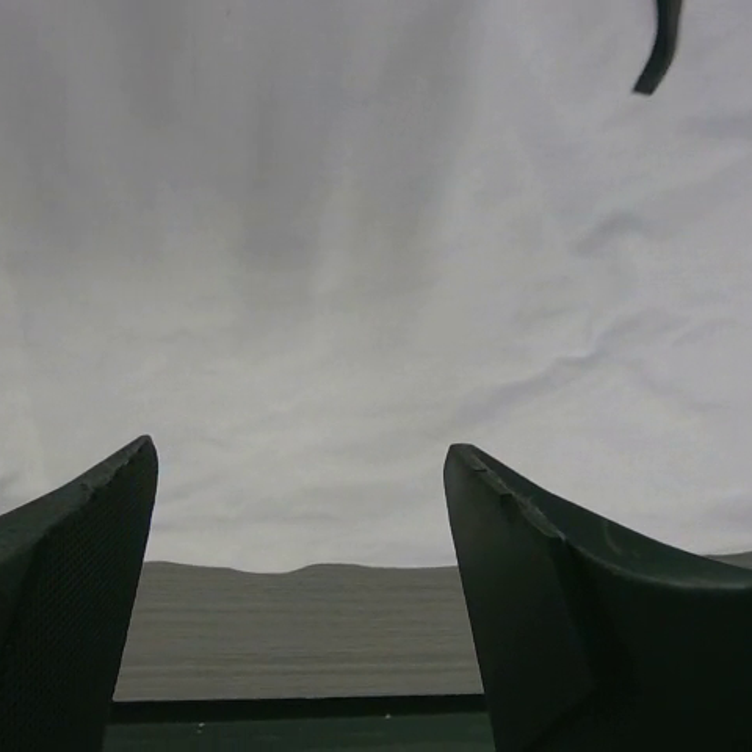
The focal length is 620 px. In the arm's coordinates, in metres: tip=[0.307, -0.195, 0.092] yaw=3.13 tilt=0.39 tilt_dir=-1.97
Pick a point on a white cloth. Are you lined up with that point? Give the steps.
White cloth: pixel (312, 243)
Where the gripper would land: (274, 330)
Gap right in the picture ≈ 0.014 m
Gap up in the picture ≈ 0.031 m
Picture right, in the arm's axes = (cos(yaw), sin(yaw)) = (cos(3.13), sin(3.13)) = (-1.000, 0.012)
Picture up, in the arm's axes = (-sin(yaw), cos(yaw)) = (-0.012, -1.000)
Move = gap right × picture right + gap up × picture up = 0.014 × (-1.000, 0.012) + 0.031 × (-0.012, -1.000) = (-0.014, -0.031) m
Target = tip + move = (0.307, -0.195) + (-0.014, -0.031) = (0.293, -0.226) m
Distance to move = √((-0.014)² + (-0.031)²) = 0.034 m
Lined up (within 0.02 m)? 0.034 ≥ 0.02, so no
